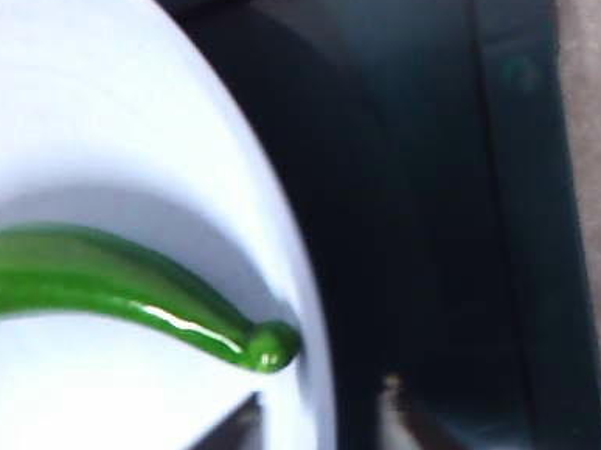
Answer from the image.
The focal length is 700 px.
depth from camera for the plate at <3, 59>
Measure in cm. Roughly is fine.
~16 cm.

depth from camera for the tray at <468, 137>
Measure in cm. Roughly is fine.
~13 cm.

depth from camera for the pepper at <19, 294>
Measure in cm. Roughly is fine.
~14 cm.

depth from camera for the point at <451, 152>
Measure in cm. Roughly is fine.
~13 cm.

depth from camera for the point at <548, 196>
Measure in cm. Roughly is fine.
~12 cm.

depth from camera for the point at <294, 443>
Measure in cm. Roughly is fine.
~14 cm.

